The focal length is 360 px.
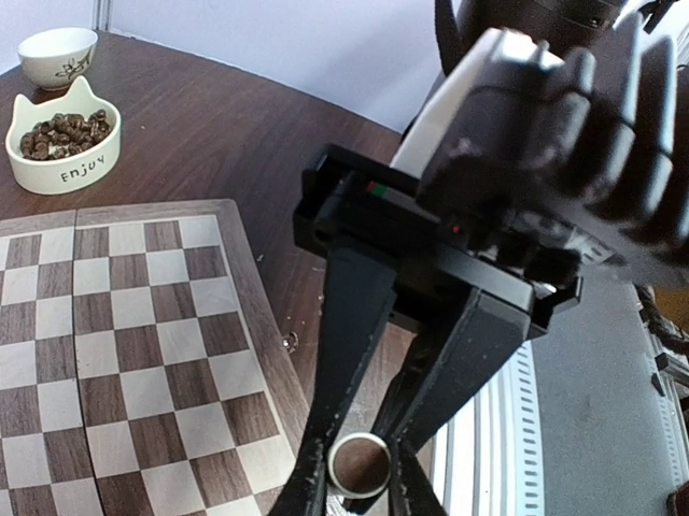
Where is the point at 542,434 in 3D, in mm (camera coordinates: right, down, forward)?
(190, 169, 308)

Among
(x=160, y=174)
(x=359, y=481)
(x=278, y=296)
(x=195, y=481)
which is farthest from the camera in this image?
(x=160, y=174)

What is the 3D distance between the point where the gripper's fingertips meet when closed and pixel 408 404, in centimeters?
2.1

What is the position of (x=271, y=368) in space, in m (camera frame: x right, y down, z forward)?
(-0.055, 0.067, 0.233)

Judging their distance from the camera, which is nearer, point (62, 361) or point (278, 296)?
point (62, 361)

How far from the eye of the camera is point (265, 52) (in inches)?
22.32

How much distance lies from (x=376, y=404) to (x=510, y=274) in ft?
0.653

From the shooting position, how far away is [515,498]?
0.254 m

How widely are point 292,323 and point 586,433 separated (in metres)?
0.353

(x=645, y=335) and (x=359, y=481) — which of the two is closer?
(x=359, y=481)

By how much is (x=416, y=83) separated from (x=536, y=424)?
0.557 m

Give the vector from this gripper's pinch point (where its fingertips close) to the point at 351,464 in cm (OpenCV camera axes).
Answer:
(-0.2, -0.3, -1.0)

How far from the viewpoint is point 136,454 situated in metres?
0.162

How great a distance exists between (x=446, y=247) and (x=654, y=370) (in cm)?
66.2

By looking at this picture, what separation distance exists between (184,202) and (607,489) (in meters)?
0.533

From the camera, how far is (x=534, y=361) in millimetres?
368

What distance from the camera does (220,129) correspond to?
406 millimetres

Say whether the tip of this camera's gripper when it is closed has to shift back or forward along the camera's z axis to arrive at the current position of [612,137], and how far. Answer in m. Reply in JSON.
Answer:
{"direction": "back", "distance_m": 0.068}

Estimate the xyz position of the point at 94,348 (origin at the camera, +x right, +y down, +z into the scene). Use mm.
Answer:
(-165, 51, 185)

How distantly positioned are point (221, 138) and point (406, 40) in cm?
35.7

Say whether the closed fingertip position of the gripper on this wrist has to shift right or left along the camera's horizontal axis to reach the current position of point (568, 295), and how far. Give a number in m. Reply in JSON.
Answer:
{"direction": "right", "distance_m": 0.072}

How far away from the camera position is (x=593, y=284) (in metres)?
0.551

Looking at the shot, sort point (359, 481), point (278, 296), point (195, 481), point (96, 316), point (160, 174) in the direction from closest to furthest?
point (359, 481)
point (195, 481)
point (96, 316)
point (278, 296)
point (160, 174)

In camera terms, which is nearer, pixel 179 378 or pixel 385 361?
pixel 179 378

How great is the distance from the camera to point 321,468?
8.3 centimetres

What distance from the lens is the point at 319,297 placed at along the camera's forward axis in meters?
0.314

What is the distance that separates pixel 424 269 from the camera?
3.99 inches
